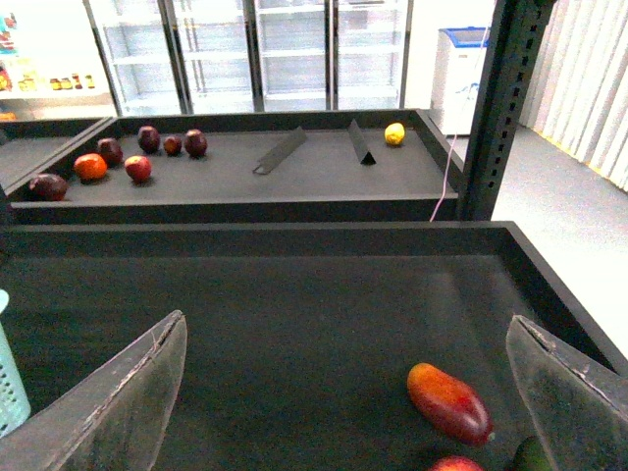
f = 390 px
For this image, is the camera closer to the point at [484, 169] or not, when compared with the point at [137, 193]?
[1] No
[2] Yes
[2]
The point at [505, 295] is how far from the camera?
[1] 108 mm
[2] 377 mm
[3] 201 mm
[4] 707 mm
[4]
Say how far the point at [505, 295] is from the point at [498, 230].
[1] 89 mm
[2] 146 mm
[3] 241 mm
[2]
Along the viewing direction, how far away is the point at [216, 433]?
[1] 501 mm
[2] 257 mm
[1]
